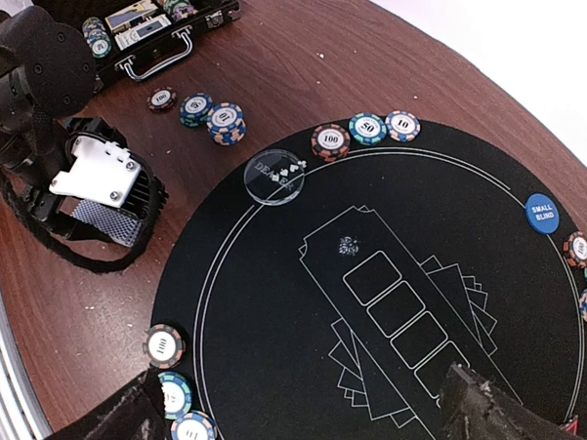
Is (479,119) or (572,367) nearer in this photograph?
(572,367)

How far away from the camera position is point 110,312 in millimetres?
287

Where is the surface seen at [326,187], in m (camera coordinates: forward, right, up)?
(0.325, 0.033, 0.032)

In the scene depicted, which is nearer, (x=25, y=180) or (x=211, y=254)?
(x=25, y=180)

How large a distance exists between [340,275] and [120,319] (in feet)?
0.708

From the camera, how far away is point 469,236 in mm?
297

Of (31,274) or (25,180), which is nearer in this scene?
(25,180)

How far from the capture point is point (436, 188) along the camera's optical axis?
0.319 m

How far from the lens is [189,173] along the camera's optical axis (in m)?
0.345

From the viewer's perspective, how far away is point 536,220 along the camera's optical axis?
0.295m

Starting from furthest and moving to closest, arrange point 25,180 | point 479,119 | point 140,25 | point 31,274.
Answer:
point 140,25 → point 479,119 → point 31,274 → point 25,180

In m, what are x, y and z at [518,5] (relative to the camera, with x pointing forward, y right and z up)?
(0.284, 0.278, 0.266)

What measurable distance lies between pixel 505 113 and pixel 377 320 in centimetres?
32.2

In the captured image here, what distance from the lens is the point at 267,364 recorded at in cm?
26.2

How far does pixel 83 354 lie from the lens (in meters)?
0.269

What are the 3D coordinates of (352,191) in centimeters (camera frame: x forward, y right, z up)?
(32.3, 5.8, 2.8)

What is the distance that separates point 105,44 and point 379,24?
0.444m

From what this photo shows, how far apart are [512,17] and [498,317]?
1.195 ft

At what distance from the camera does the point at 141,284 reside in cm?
29.8

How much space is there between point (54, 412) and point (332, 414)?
285 millimetres

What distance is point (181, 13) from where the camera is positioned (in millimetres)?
426

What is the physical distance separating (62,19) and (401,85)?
1.970 ft

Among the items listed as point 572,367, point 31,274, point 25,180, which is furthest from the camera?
point 31,274
